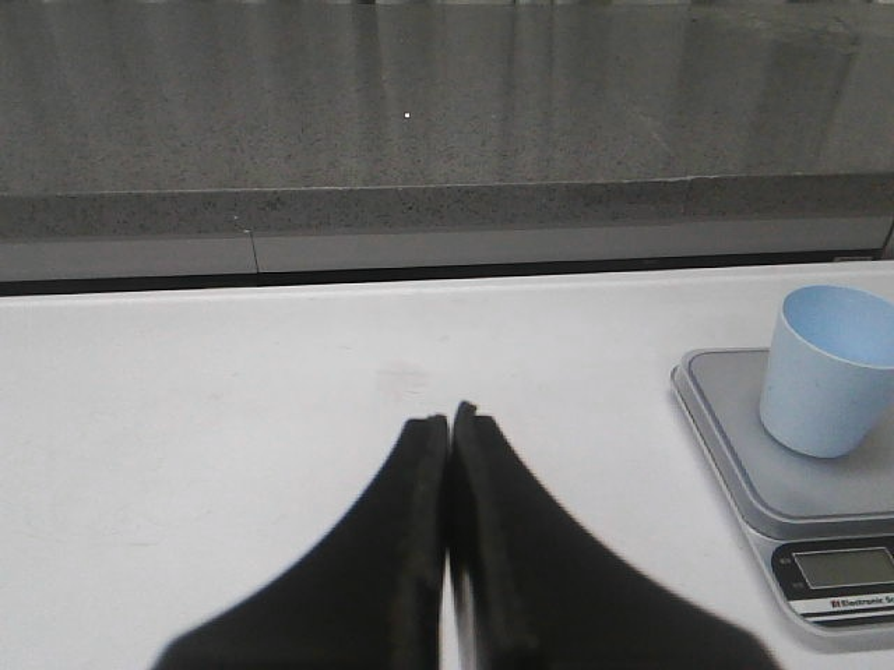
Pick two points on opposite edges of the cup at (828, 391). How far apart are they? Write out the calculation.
Real size ≈ 10.1 cm
Endpoints: (816, 455), (848, 288)
Size in the image = √((848 − 816)² + (455 − 288)²) = 170 px
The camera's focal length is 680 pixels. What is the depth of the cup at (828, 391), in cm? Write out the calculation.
Distance = focal length × real size ÷ size in the image = 680 × 10.1 ÷ 170 = 40.4 cm
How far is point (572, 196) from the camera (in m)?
0.574
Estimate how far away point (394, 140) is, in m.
0.632
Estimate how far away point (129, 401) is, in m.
0.489
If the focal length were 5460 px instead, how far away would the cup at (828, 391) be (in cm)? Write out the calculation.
Distance = focal length × real size ÷ size in the image = 5460 × 10.1 ÷ 170 = 324.4 cm
